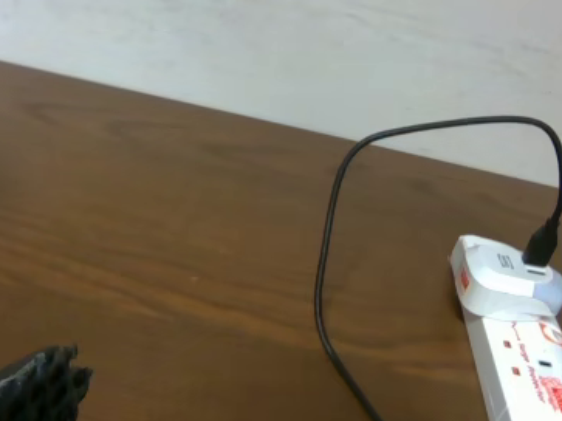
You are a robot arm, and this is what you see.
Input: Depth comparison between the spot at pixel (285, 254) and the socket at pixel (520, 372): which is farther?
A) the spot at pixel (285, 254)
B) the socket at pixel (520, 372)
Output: A
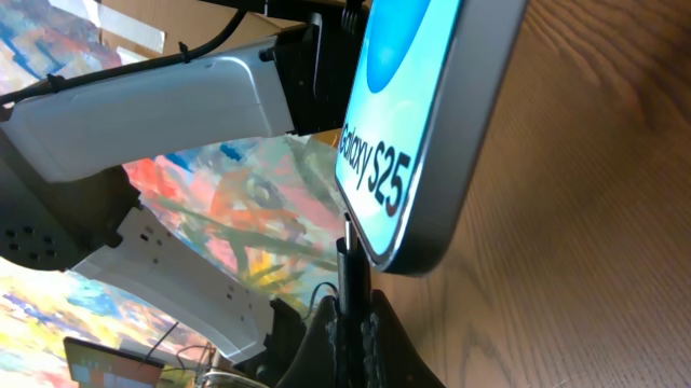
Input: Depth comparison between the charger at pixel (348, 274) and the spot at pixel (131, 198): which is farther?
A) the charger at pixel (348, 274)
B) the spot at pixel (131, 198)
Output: B
